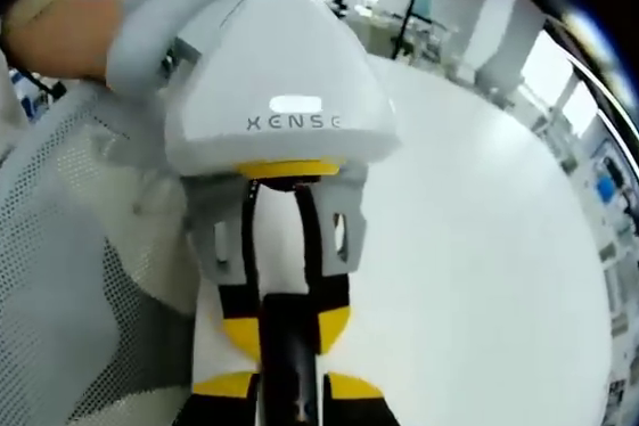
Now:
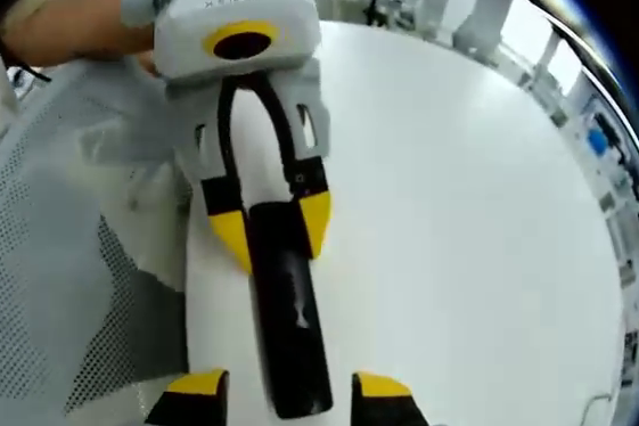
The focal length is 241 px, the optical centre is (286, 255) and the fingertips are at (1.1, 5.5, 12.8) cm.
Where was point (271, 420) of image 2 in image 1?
out of view
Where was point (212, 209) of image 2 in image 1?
[227, 311]
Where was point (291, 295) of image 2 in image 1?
[295, 393]
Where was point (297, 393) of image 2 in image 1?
out of view
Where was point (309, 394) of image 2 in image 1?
out of view
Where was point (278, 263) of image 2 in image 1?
[288, 362]
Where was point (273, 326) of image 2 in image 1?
[277, 415]
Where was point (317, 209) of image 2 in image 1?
[334, 320]
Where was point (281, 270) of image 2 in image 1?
[290, 366]
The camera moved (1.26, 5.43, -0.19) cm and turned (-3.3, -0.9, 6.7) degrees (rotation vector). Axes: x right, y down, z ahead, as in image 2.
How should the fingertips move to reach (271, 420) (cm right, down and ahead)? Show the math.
Same point in image 1: out of view, so can't triangulate
Estimated depth ≈ 13.9 cm
Right of the camera ≈ -1.0 cm
Down from the camera ≈ 11.5 cm
From the fingertips = (right, down, depth) - fingertips = (-1.0, 11.5, 13.9) - (1.1, 5.5, 12.8) = (-2.1, 6.0, 1.1) cm
If I closed now, would that point be between the fingertips? no
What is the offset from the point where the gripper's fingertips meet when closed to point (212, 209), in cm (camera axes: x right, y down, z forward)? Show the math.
Same point in image 1: (227, 311)
Lens distortion: small
Corrected for the turn = (227, 311) rotated by (3.3, 0.9, -6.7) degrees = (238, 303)
Disparity in y = 303 - 209 = 94 px
Pixels from centre = 303 - 255 = 48 px
Depth = (focal length × move down - pixels from centre × move ahead) / disparity = (241 × 5.43 - 48 × (-0.19)) / 94 = (1308.63 - (-9.12)) / 94 = 1317.75 / 94 = 14.0 cm
Right of the camera ≈ -4.5 cm
Down from the camera ≈ -2.8 cm
From the fingertips = (right, down, depth) - fingertips = (-4.5, -2.8, 14.0) - (1.1, 5.5, 12.8) = (-5.6, -8.3, 1.2) cm
If I closed now, would that point be between the fingertips? no
